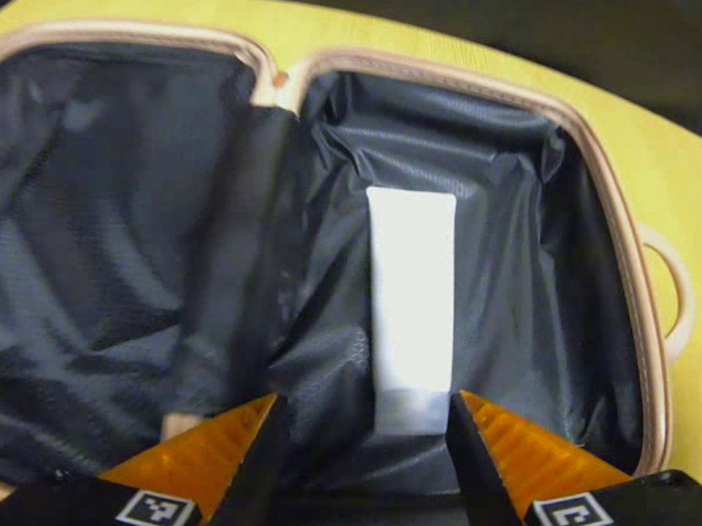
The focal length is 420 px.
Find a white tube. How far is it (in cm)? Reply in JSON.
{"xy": [410, 214], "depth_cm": 26.4}
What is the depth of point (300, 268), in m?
0.22
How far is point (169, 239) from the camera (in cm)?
17.4
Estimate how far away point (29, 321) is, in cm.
13.1
